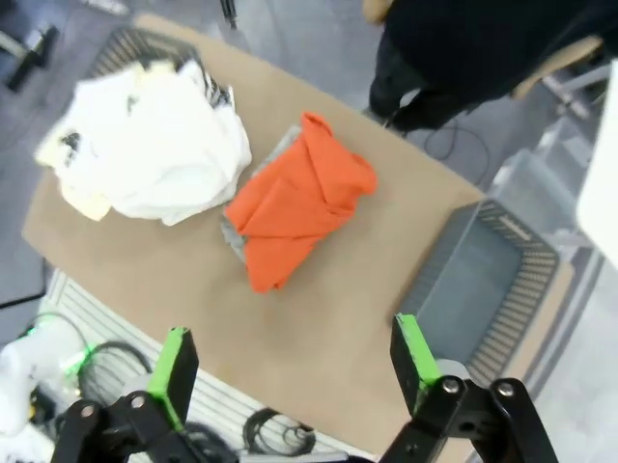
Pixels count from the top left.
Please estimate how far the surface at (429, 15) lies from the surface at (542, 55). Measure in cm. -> 23.0cm
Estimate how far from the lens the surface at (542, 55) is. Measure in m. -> 0.482m
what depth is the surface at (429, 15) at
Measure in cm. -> 54.8cm
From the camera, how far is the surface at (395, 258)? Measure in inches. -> 25.9in
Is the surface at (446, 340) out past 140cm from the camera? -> Nope
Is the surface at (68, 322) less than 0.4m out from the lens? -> Nope
